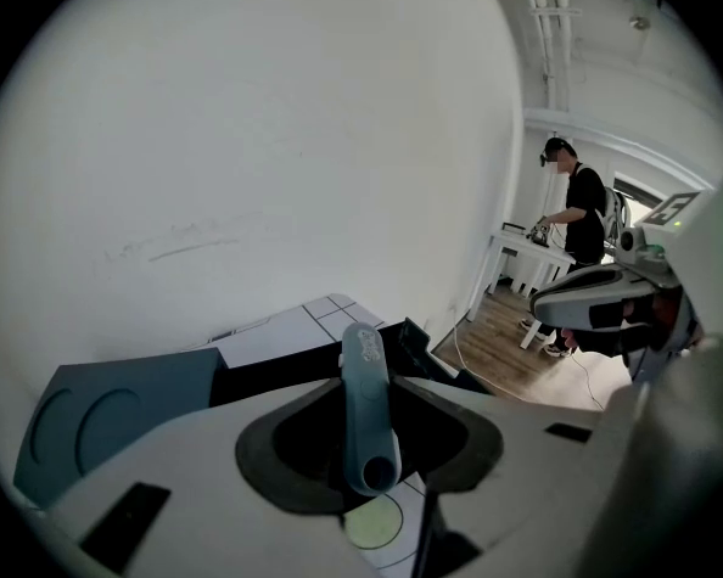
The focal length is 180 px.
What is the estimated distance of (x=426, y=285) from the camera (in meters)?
0.613

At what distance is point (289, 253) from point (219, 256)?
0.094 metres

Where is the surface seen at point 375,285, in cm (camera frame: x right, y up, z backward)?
(3.2, 0.8, -41.6)

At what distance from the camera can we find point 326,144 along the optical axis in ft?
0.728

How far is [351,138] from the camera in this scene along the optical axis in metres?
0.240

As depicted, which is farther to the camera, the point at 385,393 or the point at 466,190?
the point at 466,190

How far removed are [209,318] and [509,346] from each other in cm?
181.5

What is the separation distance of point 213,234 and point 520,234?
1987 mm

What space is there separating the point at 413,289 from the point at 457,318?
33.51 inches

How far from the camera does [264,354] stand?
204mm

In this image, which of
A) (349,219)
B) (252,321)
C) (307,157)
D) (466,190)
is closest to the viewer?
(307,157)

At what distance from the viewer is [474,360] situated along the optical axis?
1.097 m

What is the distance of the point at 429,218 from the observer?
46.9 cm

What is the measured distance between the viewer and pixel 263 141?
171 millimetres

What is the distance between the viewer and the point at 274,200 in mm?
212

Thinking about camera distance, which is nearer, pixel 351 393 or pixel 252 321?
pixel 351 393

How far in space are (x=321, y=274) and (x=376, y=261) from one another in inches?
5.25

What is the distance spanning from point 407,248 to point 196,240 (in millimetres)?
417

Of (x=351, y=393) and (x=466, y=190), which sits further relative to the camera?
(x=466, y=190)

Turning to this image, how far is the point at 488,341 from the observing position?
125.6cm

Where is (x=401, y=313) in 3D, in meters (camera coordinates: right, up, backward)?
(0.122, -0.075, -0.553)

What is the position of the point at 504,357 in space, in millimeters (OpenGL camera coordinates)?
(1093, -519, -1141)

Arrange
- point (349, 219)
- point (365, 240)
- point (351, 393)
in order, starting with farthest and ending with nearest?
point (365, 240), point (349, 219), point (351, 393)
